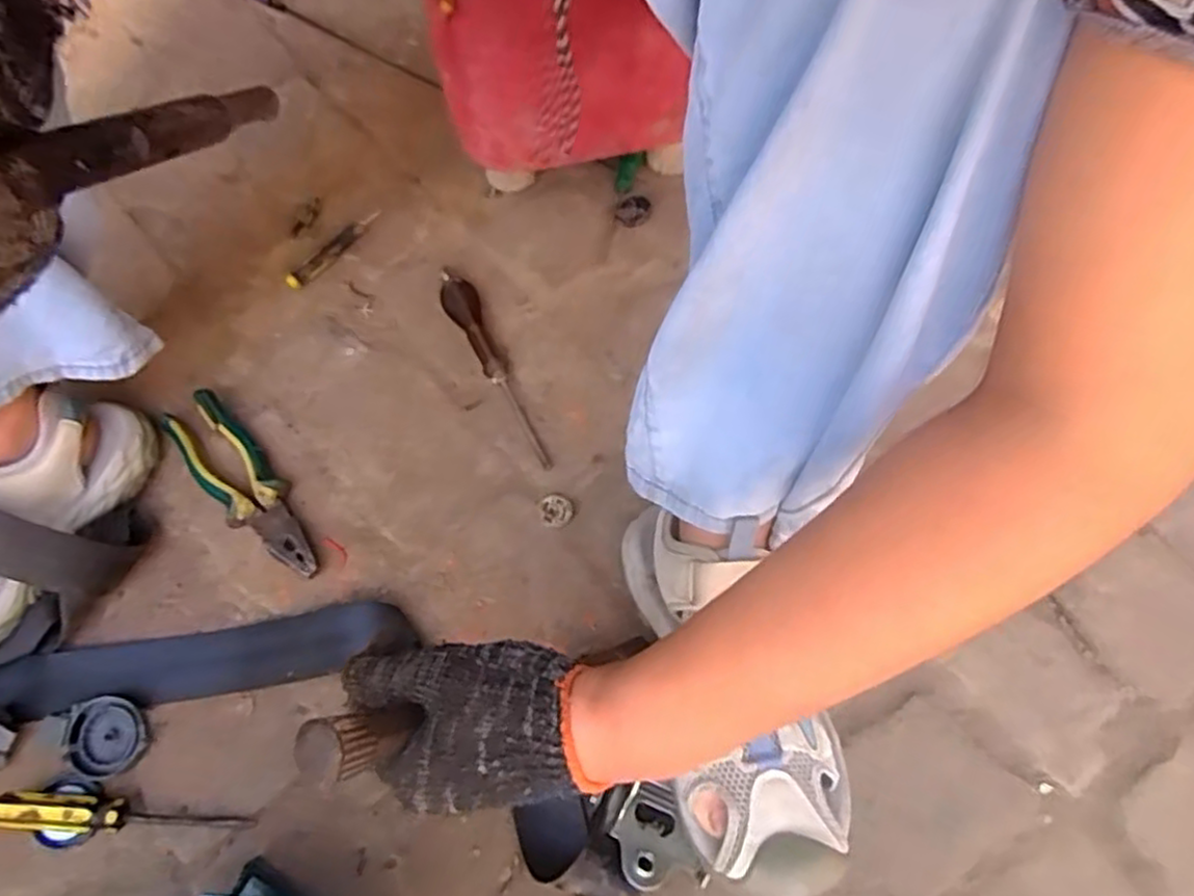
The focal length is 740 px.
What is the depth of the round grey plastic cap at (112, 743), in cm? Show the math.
Edge pixels: (62, 739), (151, 739)
True size across the line of sight ≈ 6.2 cm
Size in the image = 151 - 62 = 89 px
Depth = focal length · true size / size in the image = 740 · 6.2 / 89 = 51.6 cm
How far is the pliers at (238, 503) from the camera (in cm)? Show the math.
Edge pixels: (193, 399), (320, 566)
True size across the line of sight ≈ 16.7 cm
Size in the image = √((320 - 193)² + (566 - 399)²) = 210 px
Depth = focal length · true size / size in the image = 740 · 16.7 / 210 = 58.8 cm
